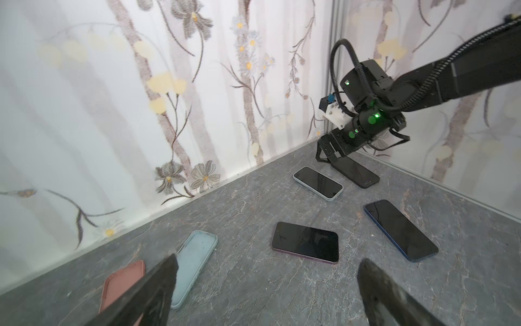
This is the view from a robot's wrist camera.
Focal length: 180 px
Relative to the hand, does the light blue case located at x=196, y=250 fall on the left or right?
left

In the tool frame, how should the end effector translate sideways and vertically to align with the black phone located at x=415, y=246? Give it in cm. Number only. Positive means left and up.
-31.7, -23.5

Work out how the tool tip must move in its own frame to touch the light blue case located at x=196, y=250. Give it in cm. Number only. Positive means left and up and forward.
16.3, -28.3, 23.7

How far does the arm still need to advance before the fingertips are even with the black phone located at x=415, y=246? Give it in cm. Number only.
20.2

